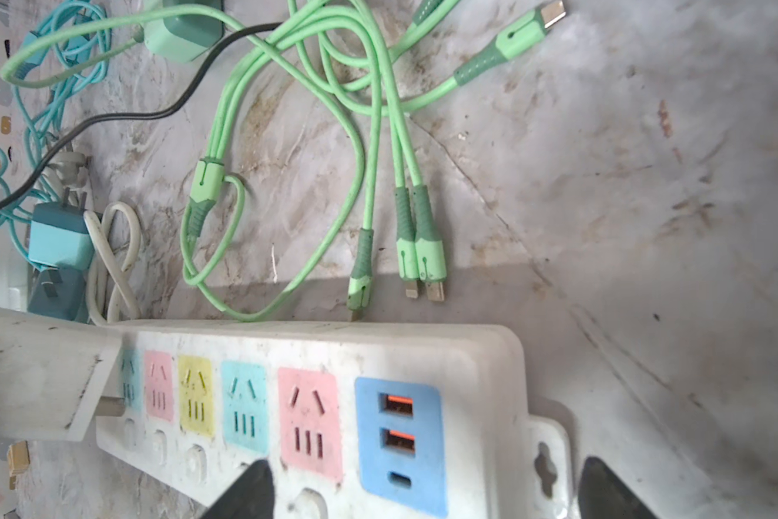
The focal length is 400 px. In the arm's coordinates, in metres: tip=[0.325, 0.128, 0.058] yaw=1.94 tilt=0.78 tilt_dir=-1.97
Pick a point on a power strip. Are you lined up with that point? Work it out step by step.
Power strip: pixel (390, 425)
Where the gripper would land if lowered vertically: (455, 462)
Offset right in the image: about -0.023 m
Offset up in the image: about 0.005 m
Image right, in the arm's axes = (cos(yaw), sin(yaw)) = (cos(1.94), sin(1.94)) = (-0.361, 0.933)
Image up, in the arm's axes = (-sin(yaw), cos(yaw)) = (-0.933, -0.361)
Move = offset right * image right + offset up * image up = -0.023 * (-0.361, 0.933) + 0.005 * (-0.933, -0.361) = (0.004, -0.023) m
New position = tip + move = (0.325, 0.128) + (0.004, -0.023) = (0.329, 0.105) m
Distance to move = sqrt(0.004^2 + (-0.023)^2) = 0.023 m
Lined up (within 0.02 m)? 0.023 >= 0.02, so no
